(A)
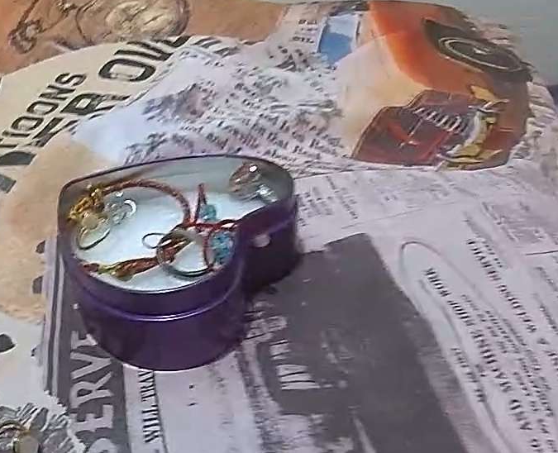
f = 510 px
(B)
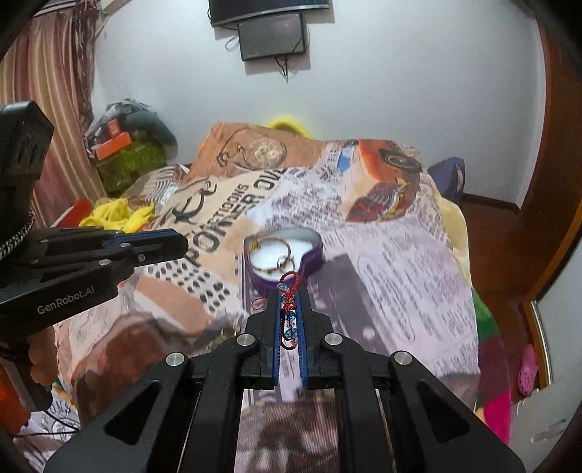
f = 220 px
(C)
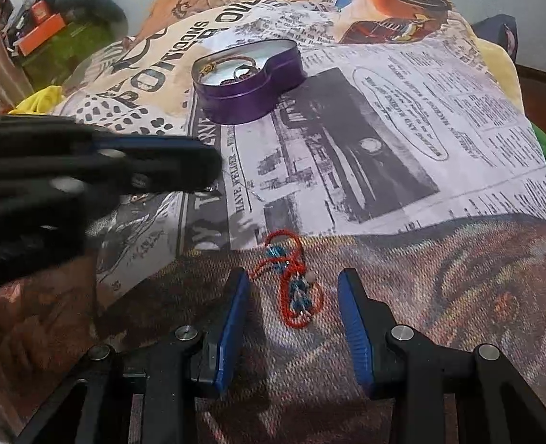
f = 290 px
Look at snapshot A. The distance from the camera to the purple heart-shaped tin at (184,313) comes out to 15.7 cm.
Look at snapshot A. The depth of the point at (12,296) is 19.4 cm.
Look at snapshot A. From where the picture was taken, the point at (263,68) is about 36.6 cm away.
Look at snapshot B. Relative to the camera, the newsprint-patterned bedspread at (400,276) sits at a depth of 24.4 cm.
